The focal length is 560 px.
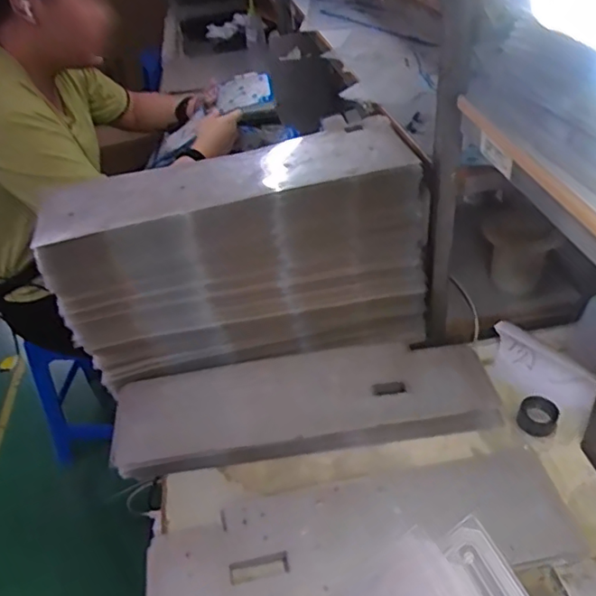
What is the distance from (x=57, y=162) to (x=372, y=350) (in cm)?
56.0

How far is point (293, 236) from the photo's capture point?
25.22 inches

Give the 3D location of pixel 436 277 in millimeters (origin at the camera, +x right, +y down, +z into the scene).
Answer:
(173, -25, 704)

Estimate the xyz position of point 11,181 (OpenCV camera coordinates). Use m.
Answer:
(-0.416, -0.168, 0.818)

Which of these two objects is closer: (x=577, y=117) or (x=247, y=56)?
(x=577, y=117)

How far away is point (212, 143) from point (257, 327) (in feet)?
2.265

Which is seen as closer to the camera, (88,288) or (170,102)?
(88,288)

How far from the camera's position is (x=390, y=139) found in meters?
0.693

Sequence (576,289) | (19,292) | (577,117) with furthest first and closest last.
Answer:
(19,292)
(576,289)
(577,117)

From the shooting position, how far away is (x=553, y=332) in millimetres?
744

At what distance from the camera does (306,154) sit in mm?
663

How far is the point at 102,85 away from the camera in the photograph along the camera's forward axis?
3.786 ft

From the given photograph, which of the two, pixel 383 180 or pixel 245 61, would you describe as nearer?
pixel 383 180

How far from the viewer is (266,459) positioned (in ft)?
2.082

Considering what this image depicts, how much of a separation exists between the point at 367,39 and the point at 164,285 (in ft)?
2.169

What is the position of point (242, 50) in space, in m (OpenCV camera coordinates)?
(-0.213, -0.951, 2.160)

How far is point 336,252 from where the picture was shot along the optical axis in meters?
0.664

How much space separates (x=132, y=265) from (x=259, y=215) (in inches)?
5.78

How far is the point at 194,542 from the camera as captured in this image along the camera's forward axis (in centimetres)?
55.9

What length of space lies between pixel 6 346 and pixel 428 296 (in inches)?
37.25

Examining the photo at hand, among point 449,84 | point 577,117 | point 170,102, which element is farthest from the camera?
point 170,102

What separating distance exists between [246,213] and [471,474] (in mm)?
364

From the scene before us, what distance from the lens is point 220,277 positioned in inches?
25.49
